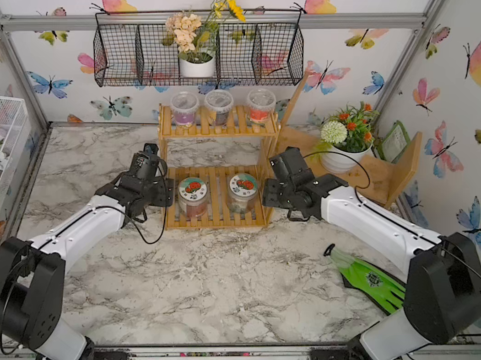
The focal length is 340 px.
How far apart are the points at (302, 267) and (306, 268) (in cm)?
1.2
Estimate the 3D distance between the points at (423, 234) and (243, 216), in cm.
52.0
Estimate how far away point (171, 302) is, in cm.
85.1
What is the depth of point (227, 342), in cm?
79.1
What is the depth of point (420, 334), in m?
0.482
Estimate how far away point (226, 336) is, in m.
0.801
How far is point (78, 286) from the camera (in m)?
0.878
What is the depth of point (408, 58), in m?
1.032
